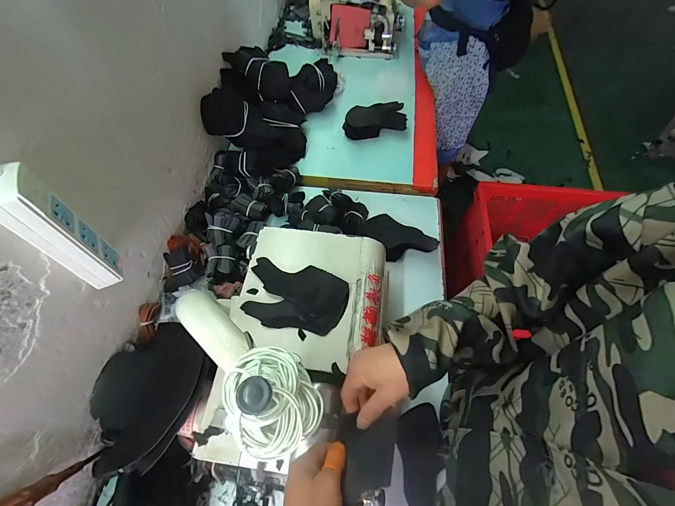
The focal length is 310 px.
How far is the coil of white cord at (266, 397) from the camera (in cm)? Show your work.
Edges: (268, 346), (268, 461)
Actual span: about 8.4 cm
Span in pixels = 461 - 346 = 115 px
Depth = focal length * actual span / span in pixels = 310 * 8.4 / 115 = 22.6 cm
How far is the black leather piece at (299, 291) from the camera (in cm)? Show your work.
Edges: (243, 303), (340, 320)
Actual span: about 14.9 cm
Span in pixels = sqrt((340 - 243)^2 + (320 - 303)^2) = 98 px
Depth = focal length * actual span / span in pixels = 310 * 14.9 / 98 = 47.1 cm
